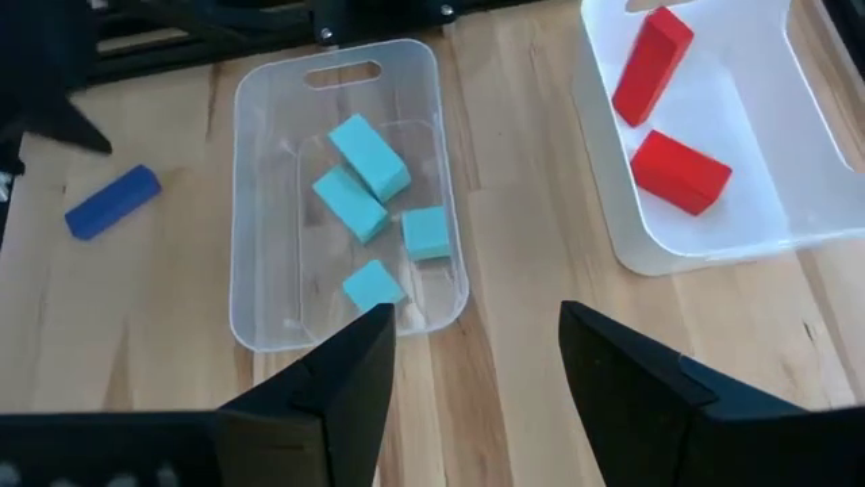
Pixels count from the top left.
- Sliding a ruler held flat across the picture from its bottom edge upward, which of the teal cube @ (425,222) or the red bar block @ (665,38) does the ruler reach first?
= the teal cube
- If we want the red bar block @ (665,38) and the teal cube @ (425,222) less likely to touch, which way should the teal cube @ (425,222) be nudged sideways in the picture, right or left?
= left
- Always grabbing the leftmost remaining item in view, which of the red bar block @ (665,38) or the teal cube @ (425,222) gets picked second?
= the red bar block
